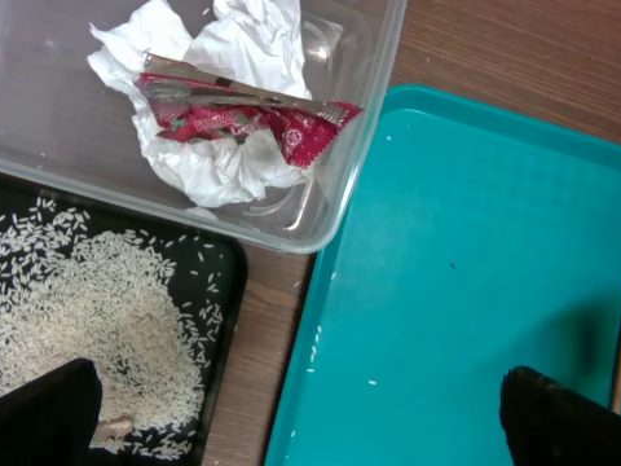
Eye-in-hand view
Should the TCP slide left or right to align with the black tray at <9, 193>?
Left!

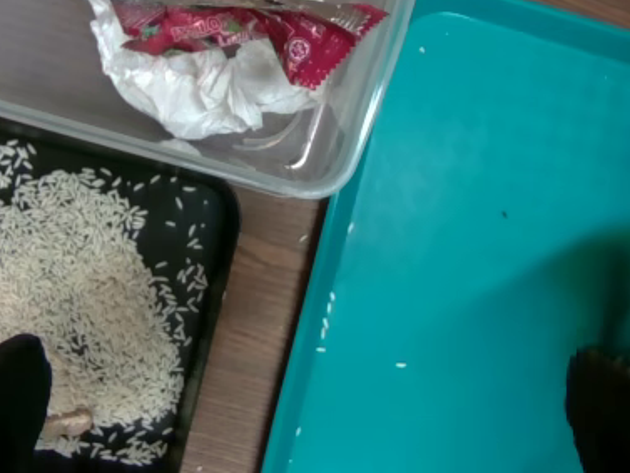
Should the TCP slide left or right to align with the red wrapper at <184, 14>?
Left!

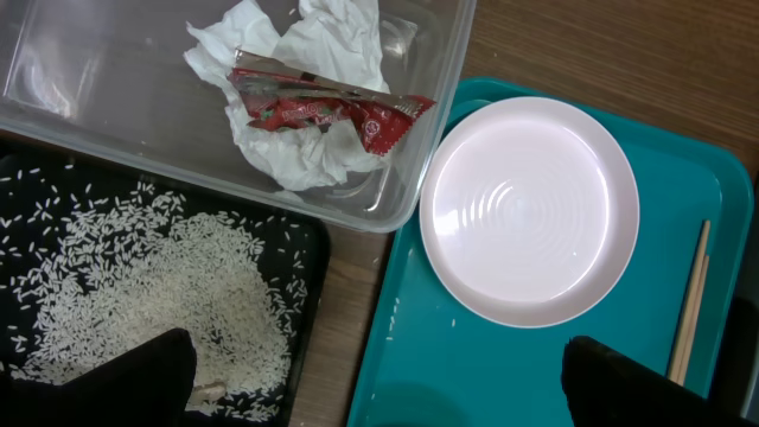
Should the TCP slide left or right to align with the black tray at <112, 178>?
Left!

